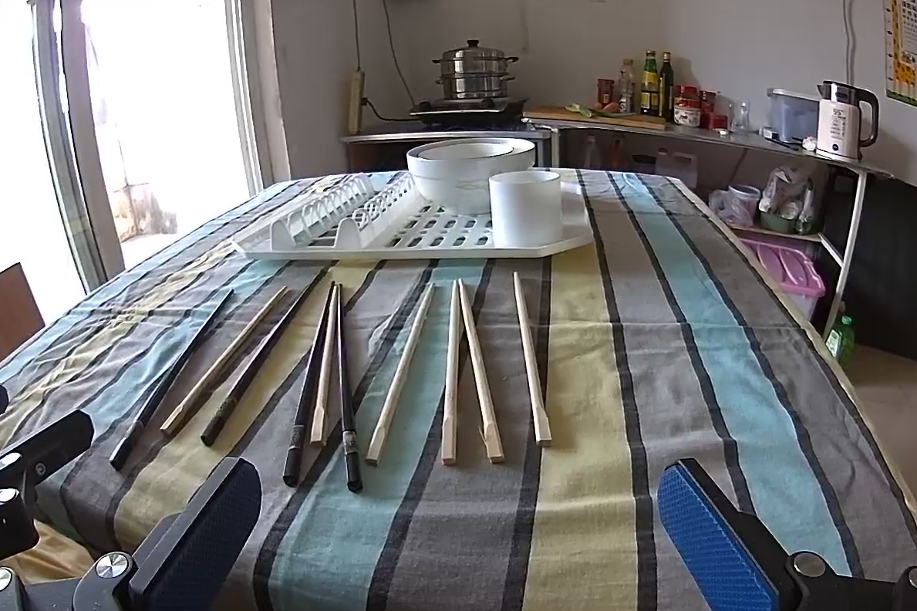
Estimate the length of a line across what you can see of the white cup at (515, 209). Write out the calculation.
Physical size: about 6.4 cm
Endpoints: (491, 211), (561, 206)
Size in pixels = sqrt((561 - 491)^2 + (211 - 206)^2) = 70 px
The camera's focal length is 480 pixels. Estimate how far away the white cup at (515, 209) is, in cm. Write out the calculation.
Distance = focal length * physical size / size in pixels = 480 * 6.4 / 70 = 43.9 cm
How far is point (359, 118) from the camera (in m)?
1.548
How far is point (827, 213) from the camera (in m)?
1.313
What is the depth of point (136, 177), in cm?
286.0
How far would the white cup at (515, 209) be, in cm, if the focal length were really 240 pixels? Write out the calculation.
Distance = focal length * physical size / size in pixels = 240 * 6.4 / 70 = 21.9 cm
